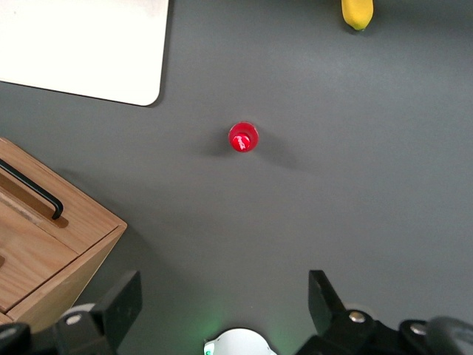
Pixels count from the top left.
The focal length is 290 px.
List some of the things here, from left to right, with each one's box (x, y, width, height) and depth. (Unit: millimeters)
1. wooden drawer cabinet: [0, 138, 126, 193], 441 mm
2. white board: [0, 0, 169, 106], 576 mm
3. red bottle: [228, 121, 31, 31], 461 mm

